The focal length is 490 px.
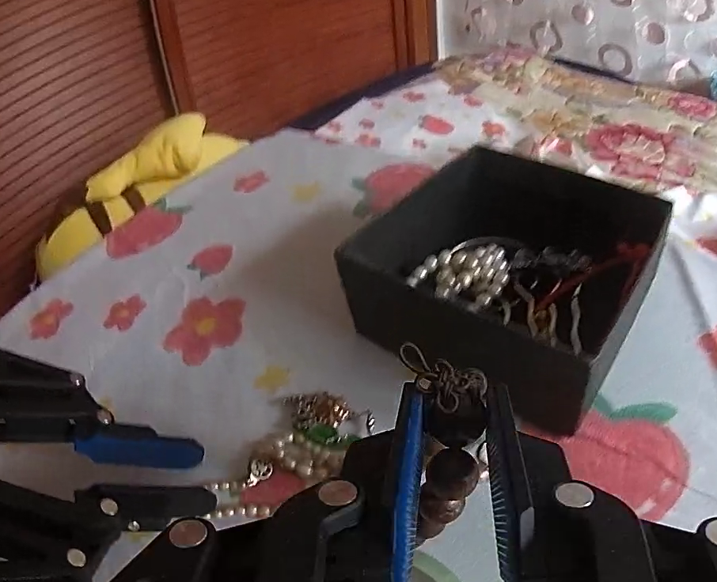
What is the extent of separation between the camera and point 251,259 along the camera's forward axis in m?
0.33

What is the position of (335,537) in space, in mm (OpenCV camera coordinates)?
(-6, 42, 75)

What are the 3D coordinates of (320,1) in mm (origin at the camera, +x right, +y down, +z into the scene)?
(-121, -685, 1020)

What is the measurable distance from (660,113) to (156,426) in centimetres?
126.7

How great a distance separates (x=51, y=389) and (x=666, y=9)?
2.11 m

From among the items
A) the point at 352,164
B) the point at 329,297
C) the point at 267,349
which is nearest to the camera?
the point at 267,349

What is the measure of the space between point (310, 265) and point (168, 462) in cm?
15.8

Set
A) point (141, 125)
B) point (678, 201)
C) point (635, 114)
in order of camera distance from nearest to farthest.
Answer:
point (678, 201) < point (141, 125) < point (635, 114)

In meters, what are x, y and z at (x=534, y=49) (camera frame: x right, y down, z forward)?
(0.754, -1.101, 1.903)

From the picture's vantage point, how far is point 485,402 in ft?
0.37

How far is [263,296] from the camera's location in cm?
30.2

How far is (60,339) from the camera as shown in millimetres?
307

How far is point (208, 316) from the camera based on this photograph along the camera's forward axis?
297 mm

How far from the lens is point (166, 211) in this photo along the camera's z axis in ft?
1.34

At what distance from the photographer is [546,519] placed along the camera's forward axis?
0.238 feet

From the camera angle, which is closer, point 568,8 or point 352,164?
point 352,164

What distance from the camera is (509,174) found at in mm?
276

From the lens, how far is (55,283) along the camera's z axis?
361mm

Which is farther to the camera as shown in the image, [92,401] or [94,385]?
[94,385]

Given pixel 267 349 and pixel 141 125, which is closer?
pixel 267 349

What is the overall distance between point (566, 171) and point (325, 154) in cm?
24.3

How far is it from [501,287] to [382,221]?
6.9 cm

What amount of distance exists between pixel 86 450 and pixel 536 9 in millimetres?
2228
